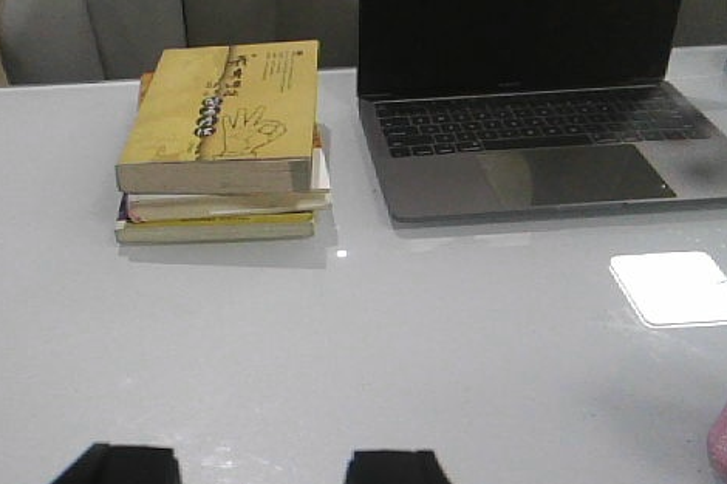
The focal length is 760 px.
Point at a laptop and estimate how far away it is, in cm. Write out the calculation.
Pixel: (522, 102)
Edges: (359, 105), (692, 105)
Apparent span = 692 - 359 = 333 px
Real span ~ 30.3 cm
Depth = focal length * real span / apparent span = 760 * 30.3 / 333 = 69.2 cm
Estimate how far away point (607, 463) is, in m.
0.419
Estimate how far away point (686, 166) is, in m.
0.625
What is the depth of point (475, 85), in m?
0.741
